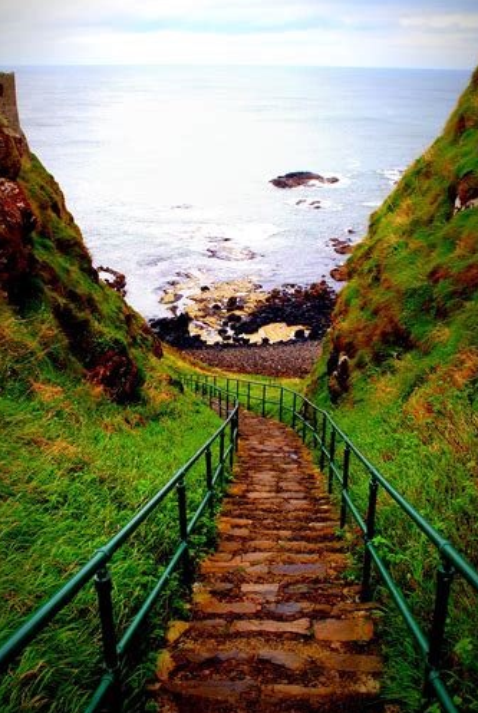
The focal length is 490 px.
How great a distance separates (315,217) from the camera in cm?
6358

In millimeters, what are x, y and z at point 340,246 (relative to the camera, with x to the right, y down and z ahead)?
(10649, -11599, 51651)

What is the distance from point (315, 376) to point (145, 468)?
11079 mm

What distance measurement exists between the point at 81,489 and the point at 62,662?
2022mm

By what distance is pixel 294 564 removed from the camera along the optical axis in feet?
15.0

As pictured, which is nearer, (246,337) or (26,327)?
(26,327)

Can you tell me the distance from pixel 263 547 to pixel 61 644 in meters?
2.70

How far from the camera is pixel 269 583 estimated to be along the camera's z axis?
4.20 metres

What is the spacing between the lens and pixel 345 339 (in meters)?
12.4

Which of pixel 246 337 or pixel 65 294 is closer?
pixel 65 294

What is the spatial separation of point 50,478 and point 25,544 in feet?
3.27

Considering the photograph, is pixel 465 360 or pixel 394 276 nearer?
pixel 465 360

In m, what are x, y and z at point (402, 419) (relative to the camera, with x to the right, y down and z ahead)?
(2.60, 1.00, 7.91)

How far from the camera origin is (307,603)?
3.85 meters

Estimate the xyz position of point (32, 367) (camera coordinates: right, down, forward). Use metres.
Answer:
(-2.67, 0.14, 6.37)

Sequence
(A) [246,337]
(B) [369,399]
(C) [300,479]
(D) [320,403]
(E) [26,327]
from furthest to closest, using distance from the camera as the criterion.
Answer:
(A) [246,337]
(D) [320,403]
(B) [369,399]
(C) [300,479]
(E) [26,327]

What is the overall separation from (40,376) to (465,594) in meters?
5.34

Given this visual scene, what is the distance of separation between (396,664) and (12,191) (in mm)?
8210

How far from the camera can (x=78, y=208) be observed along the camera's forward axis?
213ft

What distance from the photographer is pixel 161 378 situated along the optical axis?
12.1m

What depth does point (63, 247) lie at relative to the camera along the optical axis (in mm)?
10530

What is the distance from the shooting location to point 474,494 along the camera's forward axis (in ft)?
13.5

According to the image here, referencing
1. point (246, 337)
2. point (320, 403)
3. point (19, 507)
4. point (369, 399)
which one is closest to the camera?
point (19, 507)
